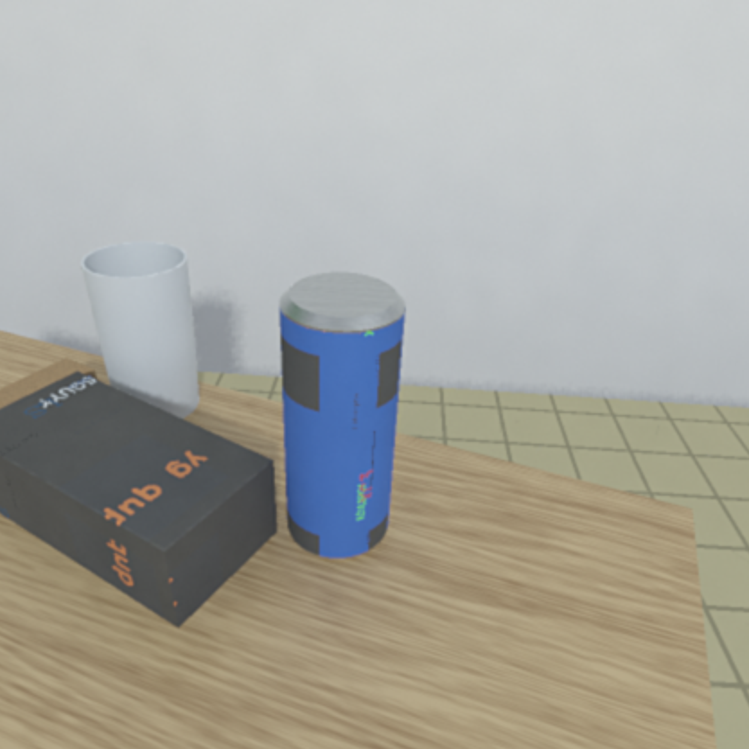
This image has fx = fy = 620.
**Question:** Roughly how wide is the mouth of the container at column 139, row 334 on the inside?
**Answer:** 55 mm.

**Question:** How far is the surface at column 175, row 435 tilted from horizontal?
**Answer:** 0 deg.

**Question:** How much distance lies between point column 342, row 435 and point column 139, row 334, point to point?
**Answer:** 161 mm.

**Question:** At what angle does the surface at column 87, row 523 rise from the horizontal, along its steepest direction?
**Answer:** 90 deg.

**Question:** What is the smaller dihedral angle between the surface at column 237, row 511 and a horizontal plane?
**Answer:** 90 deg.

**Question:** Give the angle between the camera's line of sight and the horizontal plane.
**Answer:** 32 deg.

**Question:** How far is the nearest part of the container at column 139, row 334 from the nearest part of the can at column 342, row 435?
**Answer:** 109 mm.

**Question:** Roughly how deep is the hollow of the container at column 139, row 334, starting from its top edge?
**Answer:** 95 mm.

